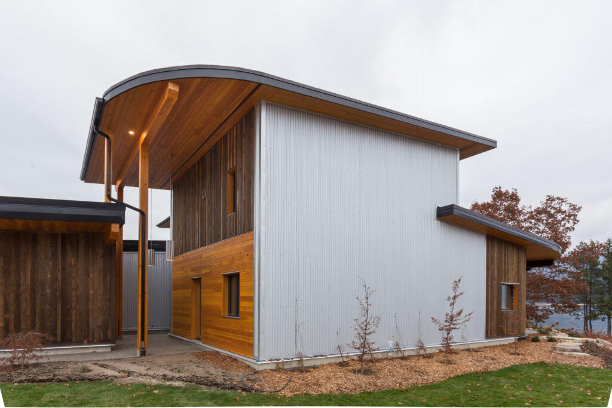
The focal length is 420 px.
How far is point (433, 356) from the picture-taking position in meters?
10.3

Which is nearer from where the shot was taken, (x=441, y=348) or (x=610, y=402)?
(x=610, y=402)

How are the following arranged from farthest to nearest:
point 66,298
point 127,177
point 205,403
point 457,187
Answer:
point 127,177 → point 457,187 → point 66,298 → point 205,403

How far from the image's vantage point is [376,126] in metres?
10.5

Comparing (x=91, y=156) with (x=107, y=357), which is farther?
(x=91, y=156)

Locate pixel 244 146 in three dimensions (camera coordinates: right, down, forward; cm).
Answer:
(-143, -132, 965)

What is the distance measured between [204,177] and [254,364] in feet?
20.3

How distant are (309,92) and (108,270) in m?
6.76

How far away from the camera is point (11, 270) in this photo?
980 cm

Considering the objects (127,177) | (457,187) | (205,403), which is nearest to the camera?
(205,403)

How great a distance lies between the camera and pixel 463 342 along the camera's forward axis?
11.5 metres

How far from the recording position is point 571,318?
35531mm

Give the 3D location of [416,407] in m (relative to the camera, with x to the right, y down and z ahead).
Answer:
(1.67, 3.08, 6.35)

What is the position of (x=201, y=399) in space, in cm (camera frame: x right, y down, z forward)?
(-154, 290, 620)

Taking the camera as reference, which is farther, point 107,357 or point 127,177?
point 127,177

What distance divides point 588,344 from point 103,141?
14.7 metres

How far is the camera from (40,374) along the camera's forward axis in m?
7.30

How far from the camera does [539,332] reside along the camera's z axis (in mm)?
15016

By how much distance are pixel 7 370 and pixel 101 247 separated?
3.56 metres

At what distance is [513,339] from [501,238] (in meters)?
3.14

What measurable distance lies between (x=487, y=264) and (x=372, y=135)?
18.2ft

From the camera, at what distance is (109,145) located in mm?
10375

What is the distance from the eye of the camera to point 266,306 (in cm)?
834
